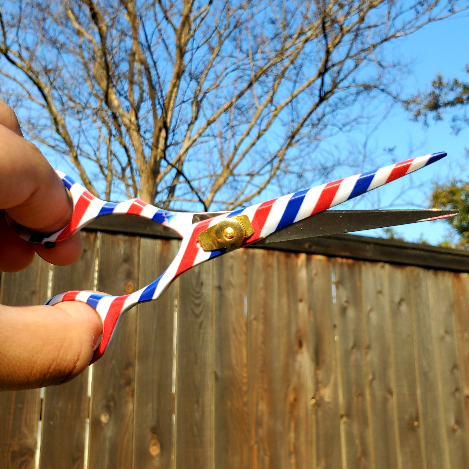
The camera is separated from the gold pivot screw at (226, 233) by twenty-three centimetres.
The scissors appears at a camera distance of twenty-three centimetres.
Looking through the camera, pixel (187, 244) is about twenty-four centimetres away.
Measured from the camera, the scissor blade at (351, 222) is twenty-seven centimetres away.
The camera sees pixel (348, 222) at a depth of twenty-seven centimetres.
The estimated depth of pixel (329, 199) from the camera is twenty-three centimetres.
